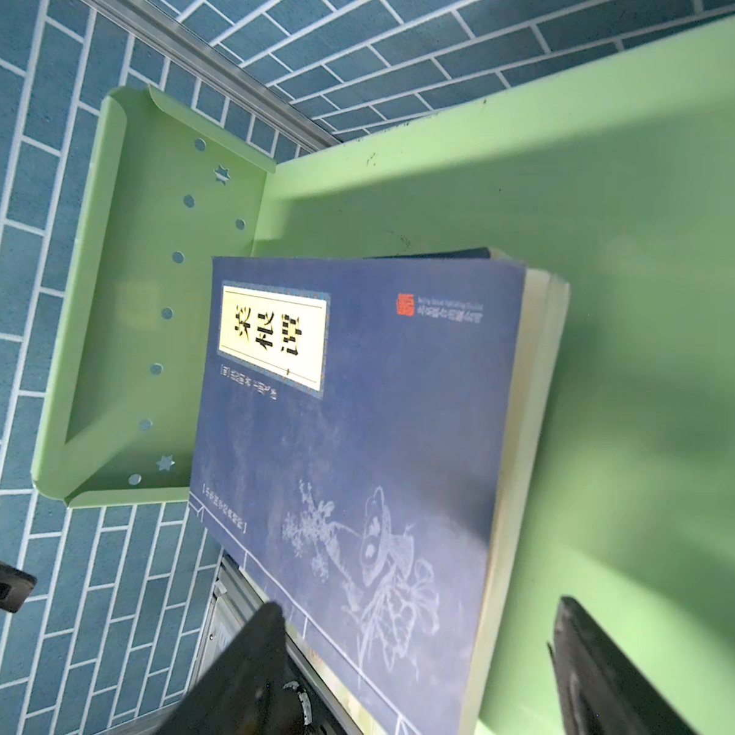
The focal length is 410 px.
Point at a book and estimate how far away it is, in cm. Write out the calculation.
Position in the image: (374, 389)
Opposite edges: (348, 689), (393, 258)
Apparent span = √((393 - 348)² + (689 - 258)²) = 433 px
Real span ≈ 12.6 cm
Distance = focal length × real span / apparent span = 410 × 12.6 / 433 = 11.9 cm
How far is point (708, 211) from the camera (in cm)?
10.4
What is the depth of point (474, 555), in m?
0.102
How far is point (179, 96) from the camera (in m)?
0.571
